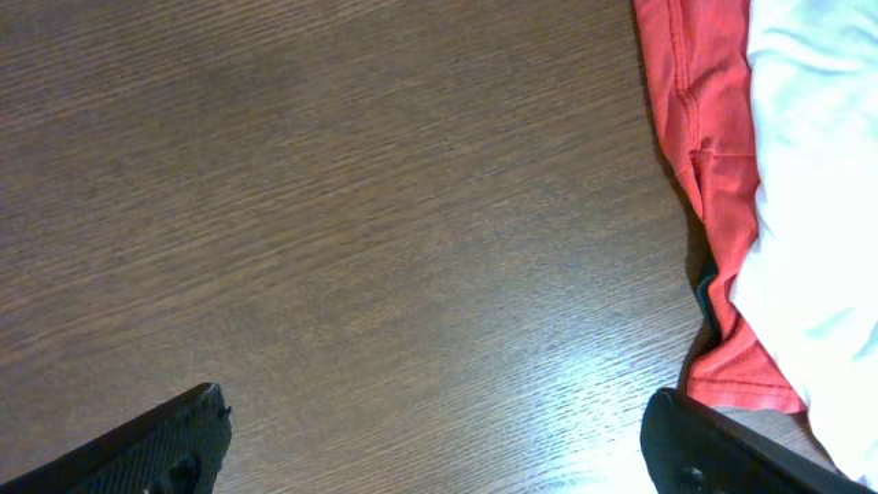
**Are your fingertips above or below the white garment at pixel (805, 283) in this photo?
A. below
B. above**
A. below

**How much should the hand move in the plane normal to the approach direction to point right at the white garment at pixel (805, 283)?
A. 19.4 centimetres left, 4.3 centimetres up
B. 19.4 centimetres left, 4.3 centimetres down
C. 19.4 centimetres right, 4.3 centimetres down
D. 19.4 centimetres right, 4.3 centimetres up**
C. 19.4 centimetres right, 4.3 centimetres down

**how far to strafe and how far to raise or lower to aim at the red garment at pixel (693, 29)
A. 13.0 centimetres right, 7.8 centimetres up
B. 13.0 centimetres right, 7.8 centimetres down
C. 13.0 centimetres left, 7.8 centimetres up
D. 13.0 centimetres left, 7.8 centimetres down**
A. 13.0 centimetres right, 7.8 centimetres up

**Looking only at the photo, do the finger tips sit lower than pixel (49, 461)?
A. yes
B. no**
B. no

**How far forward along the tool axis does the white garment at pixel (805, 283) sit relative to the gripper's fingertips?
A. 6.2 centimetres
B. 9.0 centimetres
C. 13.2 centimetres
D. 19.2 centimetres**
C. 13.2 centimetres

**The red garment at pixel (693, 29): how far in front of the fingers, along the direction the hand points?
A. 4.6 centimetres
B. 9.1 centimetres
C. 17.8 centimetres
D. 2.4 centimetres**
C. 17.8 centimetres

